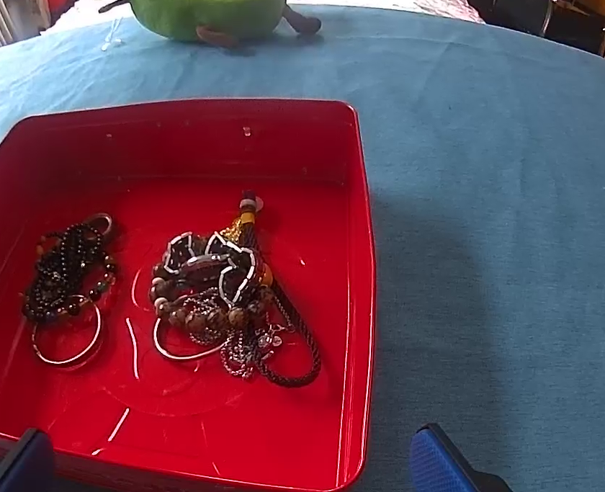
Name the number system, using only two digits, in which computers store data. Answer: The binary system
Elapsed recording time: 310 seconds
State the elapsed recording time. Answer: 310 seconds
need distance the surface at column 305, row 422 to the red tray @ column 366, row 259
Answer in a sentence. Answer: The distance of the surface at column 305, row 422 from the red tray @ column 366, row 259 is about 8.6 cm.
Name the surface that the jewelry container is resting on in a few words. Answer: A blue cloth-covered table
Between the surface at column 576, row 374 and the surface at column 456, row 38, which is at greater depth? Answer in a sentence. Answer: Out of the surface at column 576, row 374 and the surface at column 456, row 38, the one further from the camera is the surface at column 456, row 38.
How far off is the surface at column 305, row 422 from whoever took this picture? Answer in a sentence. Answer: In camera coordinates, the surface at column 305, row 422 has a depth of 21.1 cm.
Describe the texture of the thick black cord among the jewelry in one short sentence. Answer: The black cord has a braided, rope-like texture.
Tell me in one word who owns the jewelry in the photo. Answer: Unknown
